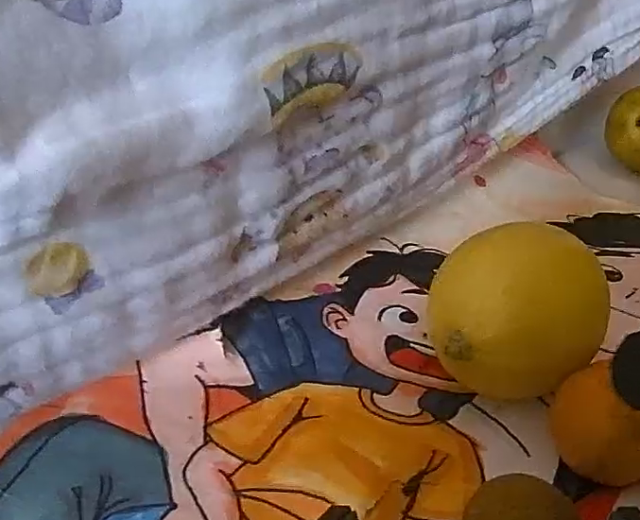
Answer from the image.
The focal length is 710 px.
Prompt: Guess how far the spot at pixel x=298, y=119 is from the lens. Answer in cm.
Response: 18.5cm

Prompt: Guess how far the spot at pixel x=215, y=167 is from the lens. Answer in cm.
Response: 17.0cm

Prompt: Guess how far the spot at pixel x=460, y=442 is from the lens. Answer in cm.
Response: 20.2cm

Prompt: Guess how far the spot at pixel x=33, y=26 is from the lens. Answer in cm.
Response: 12.4cm

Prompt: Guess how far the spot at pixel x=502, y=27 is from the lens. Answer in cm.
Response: 24.1cm

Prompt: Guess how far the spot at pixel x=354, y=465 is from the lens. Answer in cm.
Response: 19.2cm

